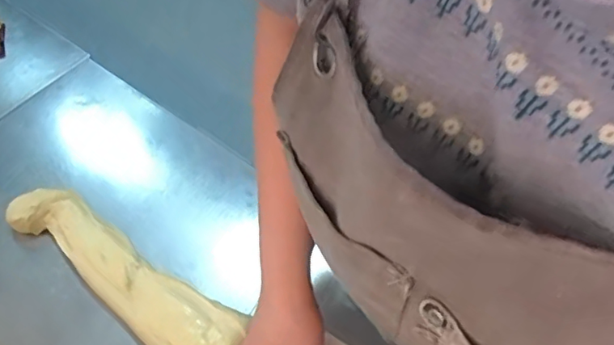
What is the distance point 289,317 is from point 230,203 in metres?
0.27

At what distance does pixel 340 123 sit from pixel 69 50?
0.74 meters

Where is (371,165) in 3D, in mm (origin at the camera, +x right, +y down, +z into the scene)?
(27, -3, 256)

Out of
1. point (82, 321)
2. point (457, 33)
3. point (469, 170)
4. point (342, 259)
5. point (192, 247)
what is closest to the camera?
point (457, 33)

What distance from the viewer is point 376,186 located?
0.850 feet

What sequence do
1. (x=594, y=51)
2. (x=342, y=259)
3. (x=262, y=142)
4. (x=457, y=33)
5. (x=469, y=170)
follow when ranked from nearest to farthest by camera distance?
(x=594, y=51) < (x=457, y=33) < (x=469, y=170) < (x=342, y=259) < (x=262, y=142)

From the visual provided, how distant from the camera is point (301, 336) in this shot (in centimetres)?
47.1

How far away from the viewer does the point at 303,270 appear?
18.65 inches

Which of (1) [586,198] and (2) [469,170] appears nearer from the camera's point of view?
(1) [586,198]

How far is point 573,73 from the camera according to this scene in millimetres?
217

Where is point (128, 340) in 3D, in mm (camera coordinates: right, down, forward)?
(-205, 192, 591)

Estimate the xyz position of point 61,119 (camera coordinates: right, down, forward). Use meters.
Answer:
(-0.382, -0.082, 0.792)

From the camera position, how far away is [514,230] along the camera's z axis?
0.21m

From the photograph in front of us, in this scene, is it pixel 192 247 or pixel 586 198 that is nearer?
pixel 586 198

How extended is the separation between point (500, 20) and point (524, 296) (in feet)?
0.37

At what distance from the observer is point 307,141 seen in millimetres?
325

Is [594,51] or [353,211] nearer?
[594,51]

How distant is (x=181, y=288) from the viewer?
1.965 feet

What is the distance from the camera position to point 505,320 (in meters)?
0.26

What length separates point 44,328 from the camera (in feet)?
1.92

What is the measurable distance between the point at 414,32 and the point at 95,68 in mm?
732

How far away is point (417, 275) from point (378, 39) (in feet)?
0.39

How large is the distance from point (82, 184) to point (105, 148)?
0.226 ft
